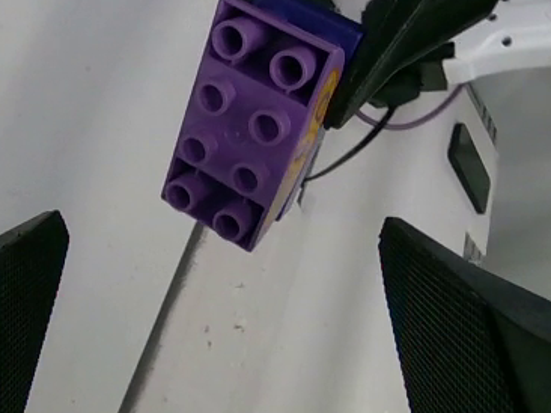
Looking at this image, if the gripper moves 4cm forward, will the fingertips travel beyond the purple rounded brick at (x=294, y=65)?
yes

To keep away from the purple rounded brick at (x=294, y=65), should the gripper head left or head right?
left

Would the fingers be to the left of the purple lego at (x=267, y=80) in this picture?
yes

